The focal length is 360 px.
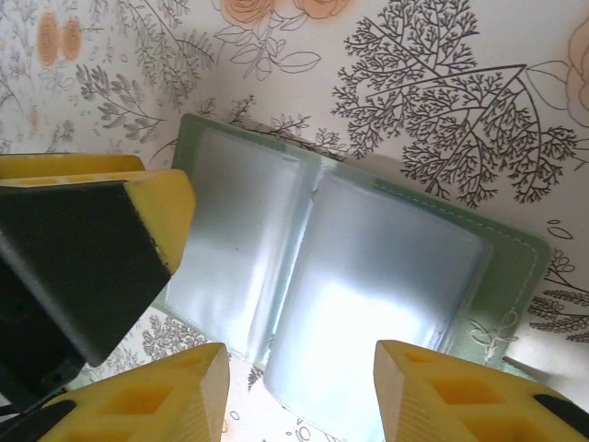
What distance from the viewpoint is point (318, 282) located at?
14.8 centimetres

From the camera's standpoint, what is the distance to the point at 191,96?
18.8 centimetres

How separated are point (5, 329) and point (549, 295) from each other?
156 millimetres

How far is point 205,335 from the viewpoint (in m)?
0.194

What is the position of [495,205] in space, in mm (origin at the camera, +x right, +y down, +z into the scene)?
(62, -5, 111)

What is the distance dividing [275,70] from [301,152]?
0.038 metres

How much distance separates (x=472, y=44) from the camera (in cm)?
11.1

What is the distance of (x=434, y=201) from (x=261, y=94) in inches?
3.52

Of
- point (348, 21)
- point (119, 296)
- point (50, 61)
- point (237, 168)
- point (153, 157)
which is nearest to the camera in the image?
point (119, 296)

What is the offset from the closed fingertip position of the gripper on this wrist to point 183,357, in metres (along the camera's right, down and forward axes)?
(-0.027, -0.005, -0.013)

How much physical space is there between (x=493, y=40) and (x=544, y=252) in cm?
6.5

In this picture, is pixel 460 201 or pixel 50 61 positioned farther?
pixel 50 61

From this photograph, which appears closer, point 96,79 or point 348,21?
point 348,21

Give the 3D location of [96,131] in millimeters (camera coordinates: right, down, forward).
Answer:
(-140, -62, 248)

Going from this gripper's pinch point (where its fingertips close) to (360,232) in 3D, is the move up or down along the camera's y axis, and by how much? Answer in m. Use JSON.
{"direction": "up", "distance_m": 0.031}

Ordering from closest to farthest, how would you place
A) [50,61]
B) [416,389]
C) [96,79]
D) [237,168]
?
[416,389] → [237,168] → [96,79] → [50,61]

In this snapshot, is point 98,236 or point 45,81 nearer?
point 98,236

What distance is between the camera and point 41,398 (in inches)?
4.17

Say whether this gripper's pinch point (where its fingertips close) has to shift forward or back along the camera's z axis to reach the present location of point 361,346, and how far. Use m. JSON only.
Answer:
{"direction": "forward", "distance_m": 0.044}

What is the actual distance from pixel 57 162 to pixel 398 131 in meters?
0.149

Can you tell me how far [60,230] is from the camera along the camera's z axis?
95 mm

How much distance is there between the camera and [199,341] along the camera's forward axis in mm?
200

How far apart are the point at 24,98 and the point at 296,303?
0.323 metres

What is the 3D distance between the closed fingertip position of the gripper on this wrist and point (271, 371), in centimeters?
8.1

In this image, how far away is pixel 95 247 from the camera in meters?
0.103

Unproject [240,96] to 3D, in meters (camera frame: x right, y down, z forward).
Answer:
(-0.026, -0.058, 0.168)

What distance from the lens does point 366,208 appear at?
13.5 cm
